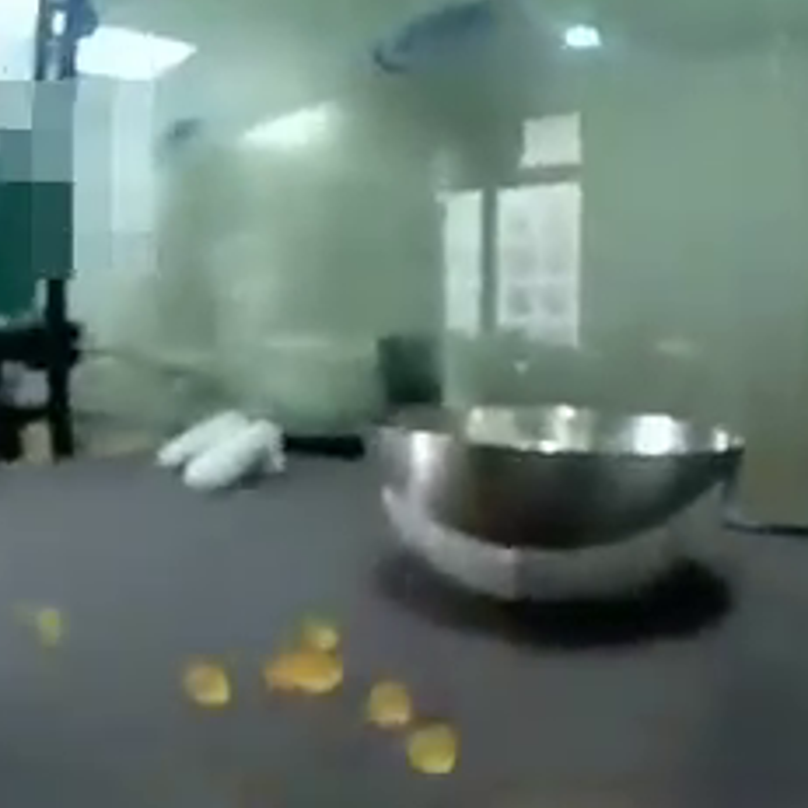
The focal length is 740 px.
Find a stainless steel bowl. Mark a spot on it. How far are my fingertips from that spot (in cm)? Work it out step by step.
Where the fingertips would meet: at (433, 801), depth: about 12.8 cm
Stainless steel bowl: at (540, 477), depth: about 29.0 cm
Forward = object depth - fingertip depth = 29.0 - 12.8 = 16.2 cm
Right of the fingertips: about 5.6 cm
Down from the fingertips: about -6.5 cm
Total distance = sqrt(forward^2 + right^2 + down^2) = sqrt(16.2^2 + 5.6^2 + (-6.5)^2) = 18.3 cm
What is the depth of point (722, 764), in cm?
21.7
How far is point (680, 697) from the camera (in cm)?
26.7
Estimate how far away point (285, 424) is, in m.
1.114
